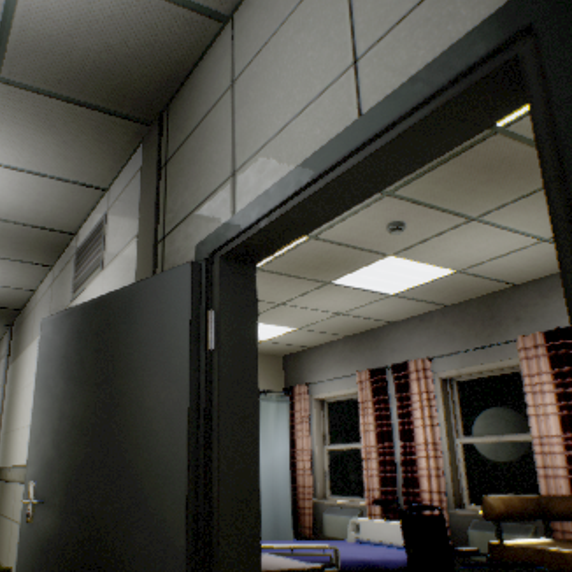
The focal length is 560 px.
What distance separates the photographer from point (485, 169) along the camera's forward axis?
4410 mm

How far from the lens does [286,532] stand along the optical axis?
5.14 m

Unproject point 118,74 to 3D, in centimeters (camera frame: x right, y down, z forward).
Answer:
(-96, -120, 311)

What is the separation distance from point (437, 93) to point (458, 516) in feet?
22.3

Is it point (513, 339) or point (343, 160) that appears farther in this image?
point (513, 339)

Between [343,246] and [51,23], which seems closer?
[51,23]

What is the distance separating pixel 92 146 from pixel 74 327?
4.60ft

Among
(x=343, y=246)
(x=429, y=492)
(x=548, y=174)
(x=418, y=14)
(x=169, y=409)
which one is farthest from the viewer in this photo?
(x=429, y=492)

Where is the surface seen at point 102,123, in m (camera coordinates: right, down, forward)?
(-1.20, -1.05, 3.53)

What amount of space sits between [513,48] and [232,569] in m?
1.96

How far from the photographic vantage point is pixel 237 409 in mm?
2362

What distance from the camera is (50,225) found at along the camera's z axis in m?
4.92

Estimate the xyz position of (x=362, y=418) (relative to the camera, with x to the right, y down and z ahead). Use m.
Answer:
(1.08, 1.99, 8.62)

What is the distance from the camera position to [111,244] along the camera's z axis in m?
4.07

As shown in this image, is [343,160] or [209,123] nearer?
[343,160]

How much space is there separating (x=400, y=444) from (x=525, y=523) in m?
1.79

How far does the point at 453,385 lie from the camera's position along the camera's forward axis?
7819 mm

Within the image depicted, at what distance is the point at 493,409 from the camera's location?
7304mm

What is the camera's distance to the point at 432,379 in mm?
7751

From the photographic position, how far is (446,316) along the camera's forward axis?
311 inches

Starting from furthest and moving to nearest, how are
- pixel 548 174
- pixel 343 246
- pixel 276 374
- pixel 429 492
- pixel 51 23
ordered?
pixel 276 374, pixel 429 492, pixel 343 246, pixel 51 23, pixel 548 174

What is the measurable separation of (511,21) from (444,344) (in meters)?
6.78

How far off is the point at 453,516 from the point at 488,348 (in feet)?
7.01
